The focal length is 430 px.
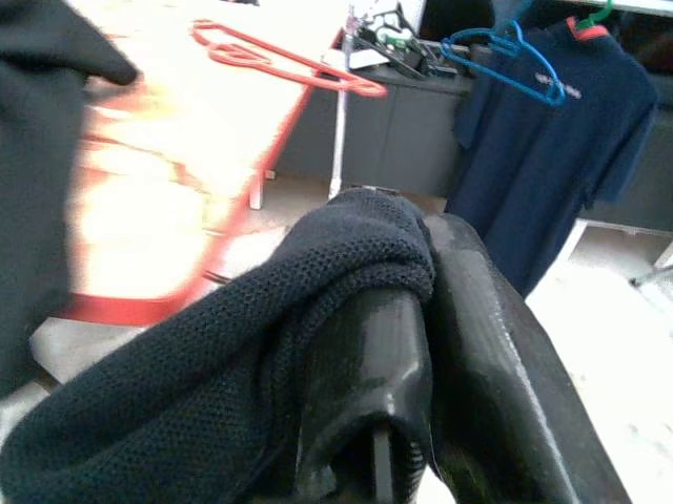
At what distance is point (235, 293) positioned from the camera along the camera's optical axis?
60 mm

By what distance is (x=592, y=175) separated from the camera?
0.841 metres

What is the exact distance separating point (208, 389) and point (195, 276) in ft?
0.516

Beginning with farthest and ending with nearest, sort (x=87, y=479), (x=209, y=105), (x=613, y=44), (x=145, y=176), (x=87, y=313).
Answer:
(x=613, y=44) > (x=209, y=105) > (x=145, y=176) > (x=87, y=313) > (x=87, y=479)

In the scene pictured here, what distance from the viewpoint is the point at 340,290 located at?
0.060 meters

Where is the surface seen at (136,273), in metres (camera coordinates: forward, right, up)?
(0.199, -0.094, -0.013)

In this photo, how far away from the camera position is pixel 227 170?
26.6cm

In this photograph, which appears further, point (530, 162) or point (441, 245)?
point (530, 162)

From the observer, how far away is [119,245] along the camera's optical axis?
0.692ft

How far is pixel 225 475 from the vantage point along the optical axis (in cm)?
6.3

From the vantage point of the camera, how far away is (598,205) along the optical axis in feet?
2.880

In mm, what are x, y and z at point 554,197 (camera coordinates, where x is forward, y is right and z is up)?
(903, 463, 103)

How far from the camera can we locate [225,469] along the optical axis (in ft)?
0.205

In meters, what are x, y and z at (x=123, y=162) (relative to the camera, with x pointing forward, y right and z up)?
(0.261, -0.131, 0.052)

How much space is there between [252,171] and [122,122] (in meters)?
0.107

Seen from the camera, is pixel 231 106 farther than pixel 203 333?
Yes

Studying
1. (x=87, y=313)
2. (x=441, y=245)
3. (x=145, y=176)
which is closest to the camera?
(x=441, y=245)

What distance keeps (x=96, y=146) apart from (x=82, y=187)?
0.148 feet

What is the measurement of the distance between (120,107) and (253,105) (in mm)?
97

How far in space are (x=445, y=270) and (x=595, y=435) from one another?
0.100ft

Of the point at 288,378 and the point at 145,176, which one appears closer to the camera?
the point at 288,378

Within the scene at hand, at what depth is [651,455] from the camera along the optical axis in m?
0.916

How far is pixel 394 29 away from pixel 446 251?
1327mm
